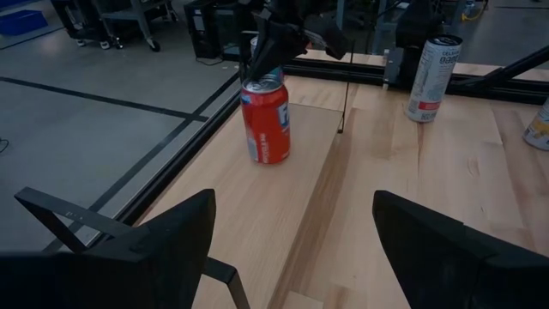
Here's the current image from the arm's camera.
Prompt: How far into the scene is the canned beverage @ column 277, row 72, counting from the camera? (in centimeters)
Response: roughly 38.8 centimeters

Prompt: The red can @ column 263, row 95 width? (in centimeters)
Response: roughly 6.1 centimeters

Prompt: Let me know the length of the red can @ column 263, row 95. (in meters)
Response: roughly 0.126 meters

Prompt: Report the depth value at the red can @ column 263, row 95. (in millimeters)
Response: roughly 359 millimeters

